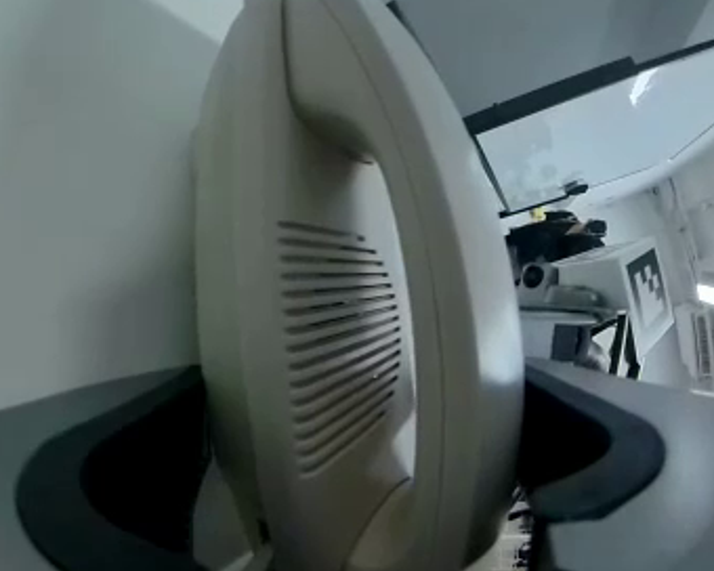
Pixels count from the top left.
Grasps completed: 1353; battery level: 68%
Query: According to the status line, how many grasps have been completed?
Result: 1353 grasps
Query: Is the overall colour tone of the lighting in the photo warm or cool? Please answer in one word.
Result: Cool
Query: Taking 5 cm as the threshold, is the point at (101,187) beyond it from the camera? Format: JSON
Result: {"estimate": true}
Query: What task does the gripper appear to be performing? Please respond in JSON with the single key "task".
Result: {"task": "grasping or holding a pale appliance-like object with a handle and vent slots"}
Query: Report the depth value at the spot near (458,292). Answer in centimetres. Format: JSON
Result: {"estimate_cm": 5.4}
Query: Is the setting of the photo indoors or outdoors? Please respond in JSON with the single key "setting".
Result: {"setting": "indoors"}
